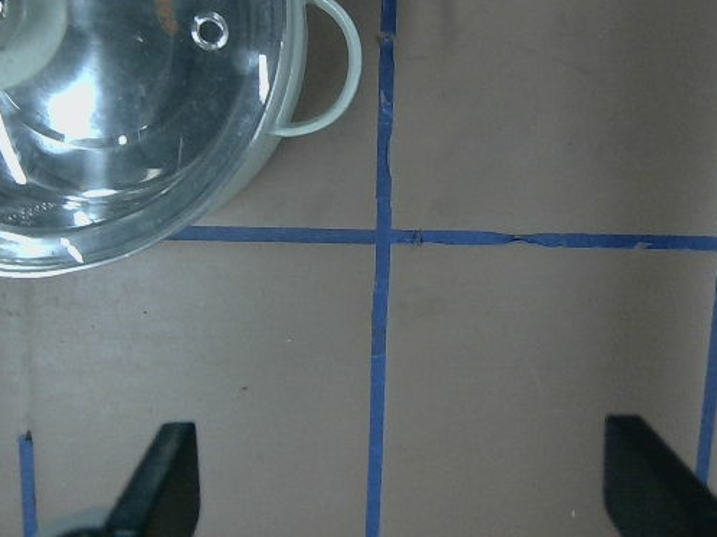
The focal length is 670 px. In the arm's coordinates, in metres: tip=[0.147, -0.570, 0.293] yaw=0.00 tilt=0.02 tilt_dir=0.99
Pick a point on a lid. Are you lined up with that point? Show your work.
Lid: pixel (137, 111)
Where the gripper would land: (361, 244)
Error right in the picture ≈ -0.127 m
Error up in the picture ≈ 0.089 m
Picture right, in the arm's axes = (cos(yaw), sin(yaw)) = (cos(0.00), sin(0.00)) = (1.000, 0.000)
Picture up, in the arm's axes = (-sin(yaw), cos(yaw)) = (0.000, 1.000)
Move = error right × picture right + error up × picture up = -0.127 × (1.000, 0.000) + 0.089 × (0.000, 1.000) = (-0.127, 0.089) m
New position = tip + move = (0.147, -0.570) + (-0.127, 0.089) = (0.020, -0.481) m
Length of the move = √((-0.127)² + 0.089²) = 0.155 m
Lined up (within 0.02 m)? 0.155 ≥ 0.02, so no
